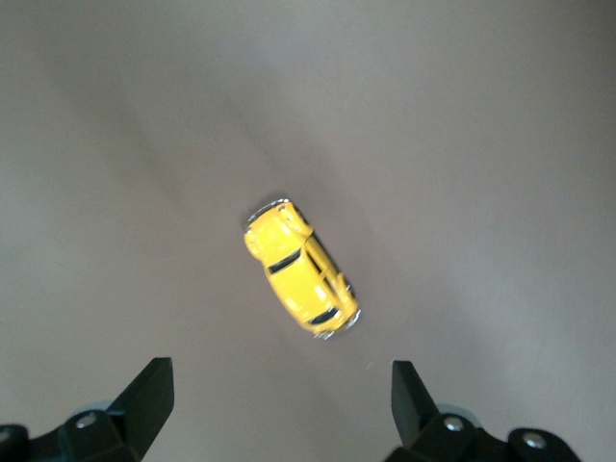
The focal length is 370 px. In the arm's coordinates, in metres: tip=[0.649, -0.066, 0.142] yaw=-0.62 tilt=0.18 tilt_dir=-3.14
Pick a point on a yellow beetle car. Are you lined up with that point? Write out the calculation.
Yellow beetle car: pixel (309, 284)
Where the gripper would land: (313, 287)
Offset right in the image ≈ -0.003 m
Offset up in the image ≈ 0.003 m
Image right, in the arm's axes = (cos(yaw), sin(yaw)) = (cos(-0.62), sin(-0.62)) = (0.814, -0.581)
Image up, in the arm's axes = (-sin(yaw), cos(yaw)) = (0.581, 0.814)
Move = offset right × image right + offset up × image up = -0.003 × (0.814, -0.581) + 0.003 × (0.581, 0.814) = (-0.001, 0.004) m
Goal = tip + move = (0.649, -0.066) + (-0.001, 0.004) = (0.648, -0.062) m
Distance to move = √((-0.001)² + 0.004²) = 0.004 m
Lined up (within 0.02 m)? 0.004 < 0.02, so yes
